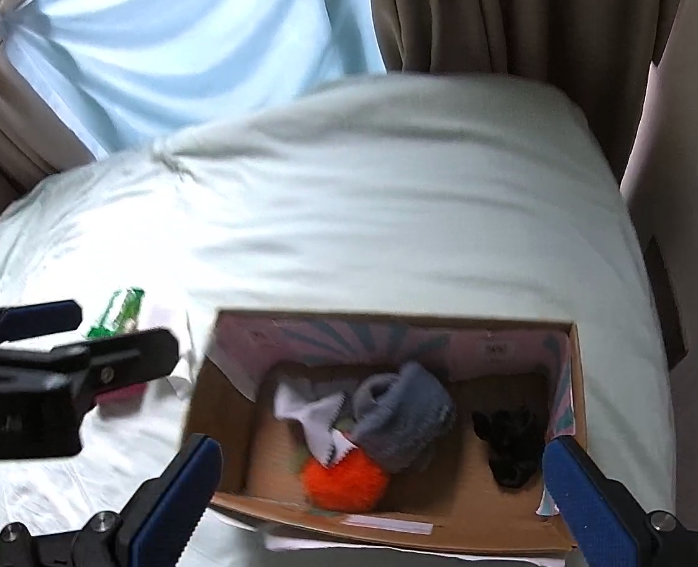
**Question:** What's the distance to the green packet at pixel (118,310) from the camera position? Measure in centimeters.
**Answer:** The depth is 48.5 centimeters.

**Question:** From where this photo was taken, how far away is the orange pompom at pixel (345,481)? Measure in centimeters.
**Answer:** 26.6 centimeters or so.

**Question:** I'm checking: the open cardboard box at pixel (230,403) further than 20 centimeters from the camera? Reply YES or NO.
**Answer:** YES

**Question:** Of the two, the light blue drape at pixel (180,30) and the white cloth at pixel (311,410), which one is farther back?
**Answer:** The light blue drape, by depth.

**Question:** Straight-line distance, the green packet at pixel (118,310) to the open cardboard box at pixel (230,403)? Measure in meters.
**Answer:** It comes to 0.281 meters.

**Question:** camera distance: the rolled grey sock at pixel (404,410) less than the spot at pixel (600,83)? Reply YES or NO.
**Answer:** YES

